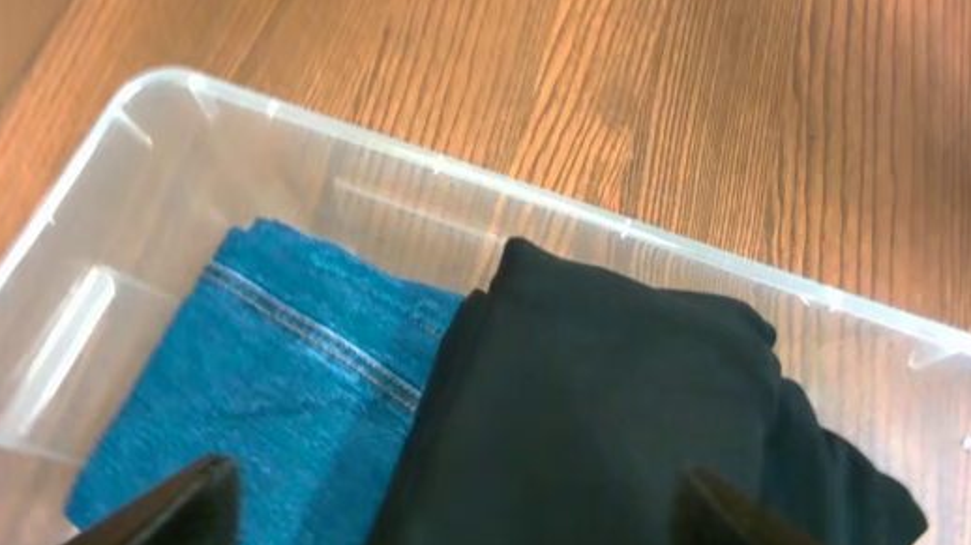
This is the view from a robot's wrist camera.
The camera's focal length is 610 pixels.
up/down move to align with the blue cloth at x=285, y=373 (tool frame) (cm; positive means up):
-9
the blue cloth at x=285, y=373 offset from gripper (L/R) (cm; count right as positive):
-8
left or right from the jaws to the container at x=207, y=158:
left
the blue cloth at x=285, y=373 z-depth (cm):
28
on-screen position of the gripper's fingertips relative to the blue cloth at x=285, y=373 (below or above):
below
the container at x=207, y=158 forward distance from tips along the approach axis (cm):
23
